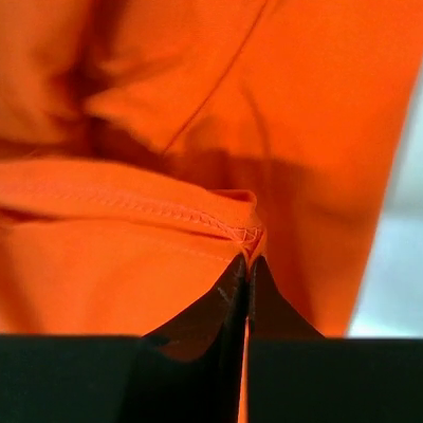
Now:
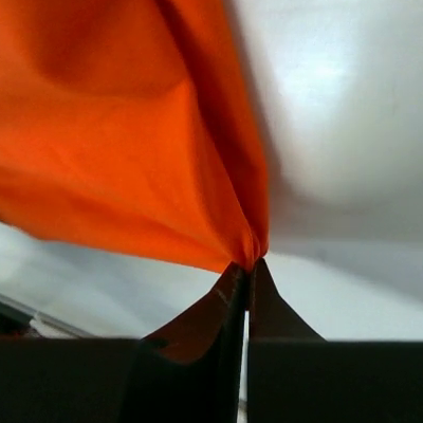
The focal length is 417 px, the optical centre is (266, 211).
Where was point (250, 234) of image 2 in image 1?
moved
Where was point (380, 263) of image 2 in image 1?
out of view
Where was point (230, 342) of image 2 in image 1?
on the gripper
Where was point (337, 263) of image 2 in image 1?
out of view
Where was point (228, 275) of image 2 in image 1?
on the gripper
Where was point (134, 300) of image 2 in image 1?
out of view
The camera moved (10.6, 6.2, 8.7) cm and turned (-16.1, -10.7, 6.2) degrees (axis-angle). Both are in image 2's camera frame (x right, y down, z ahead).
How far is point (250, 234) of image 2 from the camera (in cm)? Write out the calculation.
Match in image 1: it moved, so can't triangulate
Depth ≈ 13.7 cm
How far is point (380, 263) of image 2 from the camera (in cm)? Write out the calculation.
Match in image 1: out of view, so can't triangulate
Depth ≈ 14.0 cm
